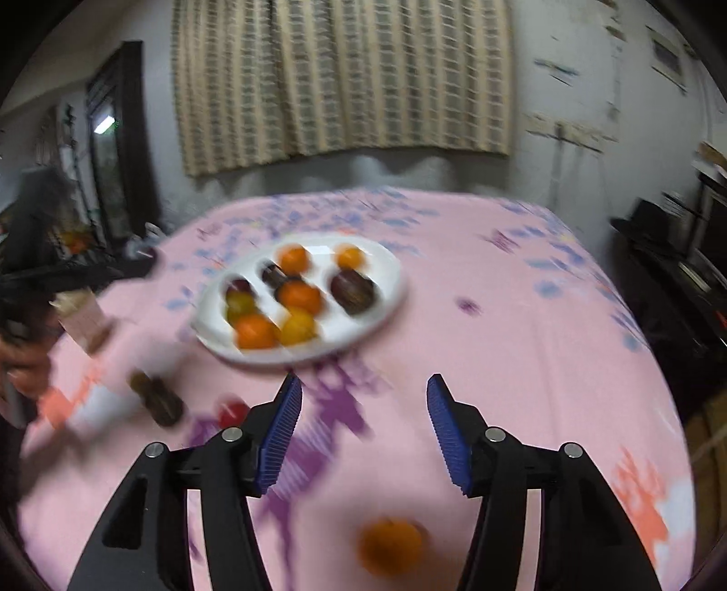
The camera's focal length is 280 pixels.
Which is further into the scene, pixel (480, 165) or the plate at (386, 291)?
Pixel (480, 165).
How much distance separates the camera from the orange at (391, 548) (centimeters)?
~13 cm.
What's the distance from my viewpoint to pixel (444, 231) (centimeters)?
~46 cm.
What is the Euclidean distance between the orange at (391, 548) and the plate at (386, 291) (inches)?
~10 in.
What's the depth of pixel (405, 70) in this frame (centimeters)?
~67 cm.
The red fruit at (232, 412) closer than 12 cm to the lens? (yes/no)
No.
